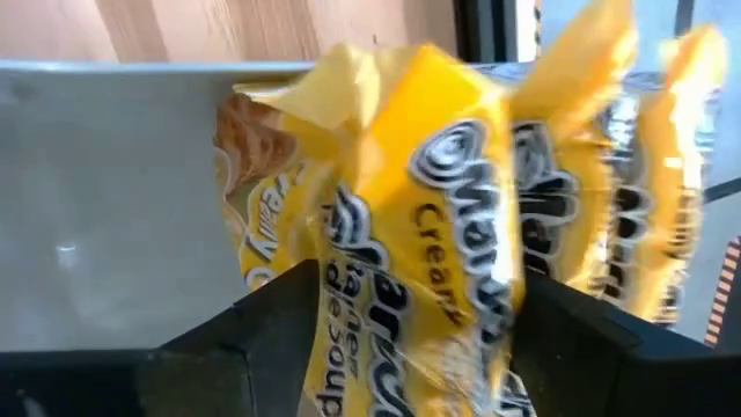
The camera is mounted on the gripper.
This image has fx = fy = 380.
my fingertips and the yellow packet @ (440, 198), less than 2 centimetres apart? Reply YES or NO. NO.
